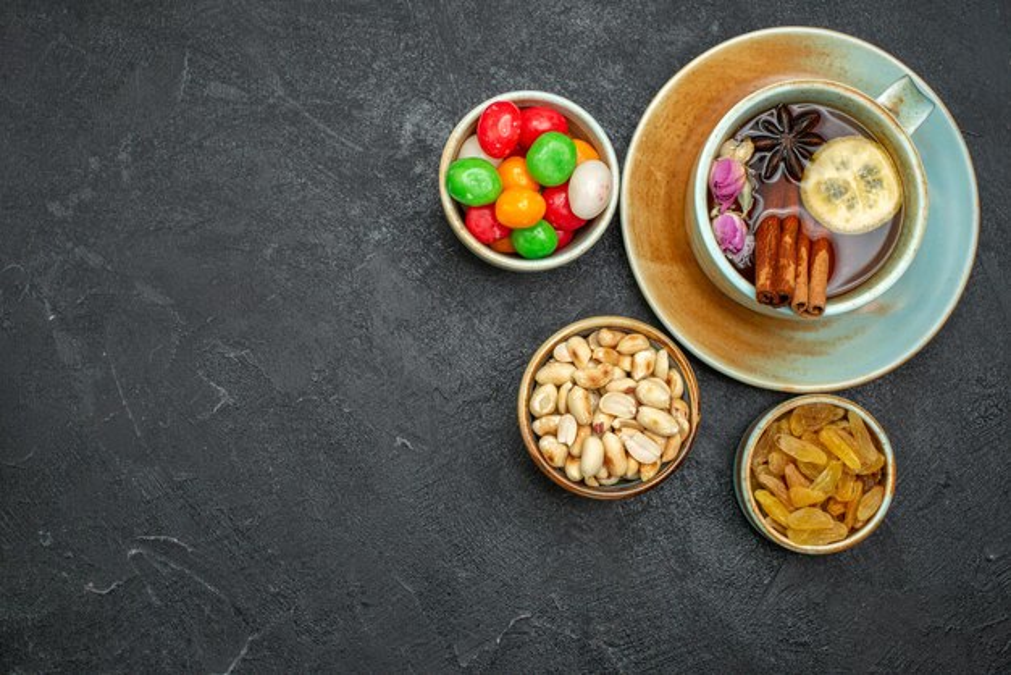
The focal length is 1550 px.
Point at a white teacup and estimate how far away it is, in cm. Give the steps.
Pixel: (882, 129)
Opposite edges: (695, 255), (931, 110)
Size in pixels = √((931 − 695)² + (255 − 110)²) = 277 px
True size ≈ 11.4 cm
Depth = focal length × true size / size in pixels = 1550 × 11.4 / 277 = 63.8 cm
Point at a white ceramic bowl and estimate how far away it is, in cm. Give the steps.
Pixel: (577, 131)
Opposite edges: (488, 262), (575, 105)
Size in pixels = √((575 − 488)² + (262 − 105)²) = 179 px
True size ≈ 7.6 cm
Depth = focal length × true size / size in pixels = 1550 × 7.6 / 179 = 65.8 cm
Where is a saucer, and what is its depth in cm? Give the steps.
Pixel: (758, 331)
Opposite edges: (674, 76), (900, 364)
Size in pixels = √((900 − 674)² + (364 − 76)²) = 366 px
True size ≈ 15.6 cm
Depth = focal length × true size / size in pixels = 1550 × 15.6 / 366 = 66.1 cm
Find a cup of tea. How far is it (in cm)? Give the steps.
Pixel: (811, 197)
Opposite edges: (714, 281), (927, 97)
Size in pixels = √((927 − 714)² + (281 − 97)²) = 281 px
True size ≈ 11.7 cm
Depth = focal length × true size / size in pixels = 1550 × 11.7 / 281 = 64.5 cm
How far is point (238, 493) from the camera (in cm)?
69.0
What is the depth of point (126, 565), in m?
0.685
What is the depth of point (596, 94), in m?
0.703
